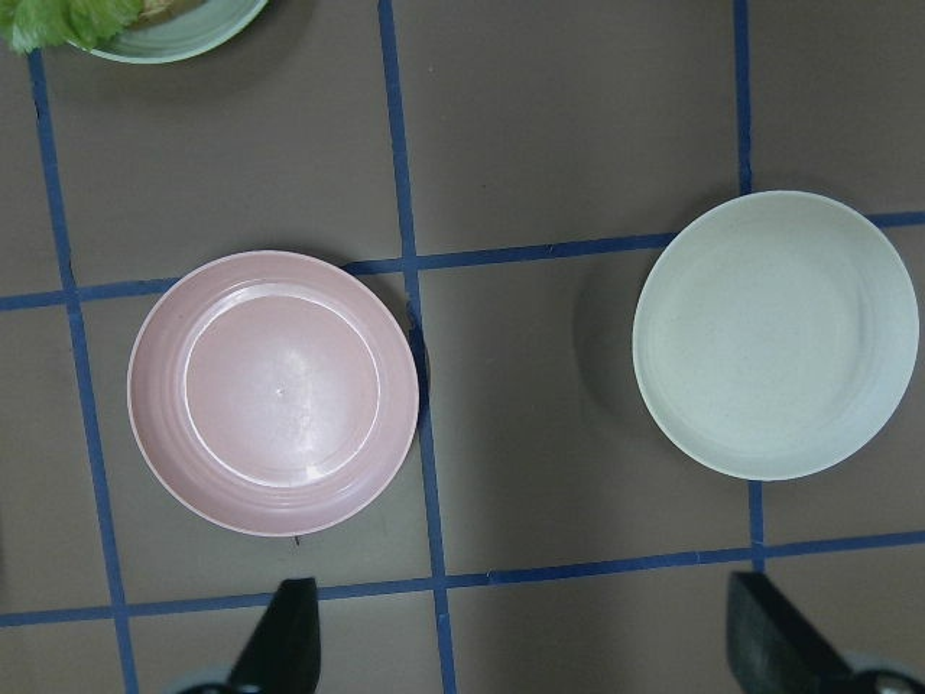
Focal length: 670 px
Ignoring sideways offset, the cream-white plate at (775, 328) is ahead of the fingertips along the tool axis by 32.8 cm.
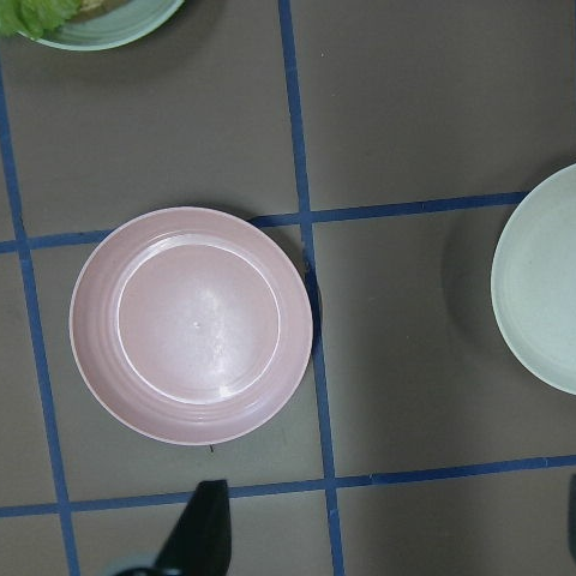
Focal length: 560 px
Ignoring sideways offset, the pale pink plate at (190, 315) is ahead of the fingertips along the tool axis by 32.7 cm.
